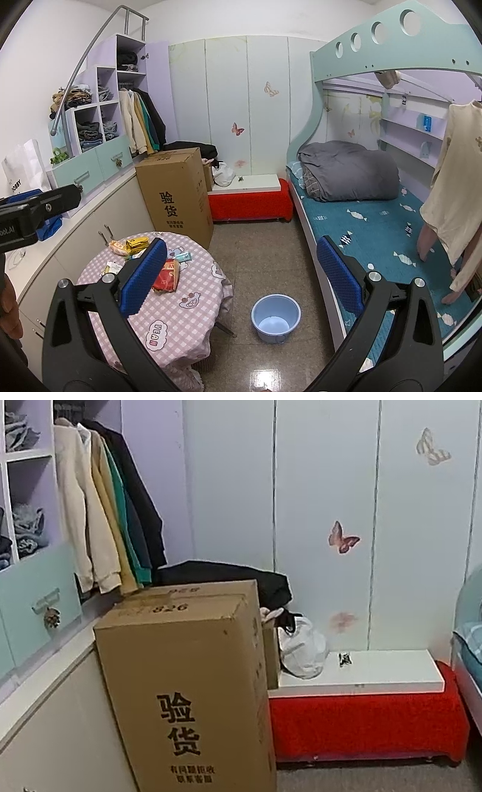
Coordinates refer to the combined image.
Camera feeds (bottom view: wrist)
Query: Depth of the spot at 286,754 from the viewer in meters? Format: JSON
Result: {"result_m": 1.7}
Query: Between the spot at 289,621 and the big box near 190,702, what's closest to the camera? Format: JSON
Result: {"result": "big box near 190,702"}
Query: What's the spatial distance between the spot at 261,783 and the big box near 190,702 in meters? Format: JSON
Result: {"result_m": 0.4}
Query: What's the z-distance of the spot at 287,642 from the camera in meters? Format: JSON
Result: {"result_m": 1.7}
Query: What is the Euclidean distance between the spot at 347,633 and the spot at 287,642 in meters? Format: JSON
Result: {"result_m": 0.3}
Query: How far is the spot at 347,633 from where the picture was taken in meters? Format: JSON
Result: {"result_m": 1.9}
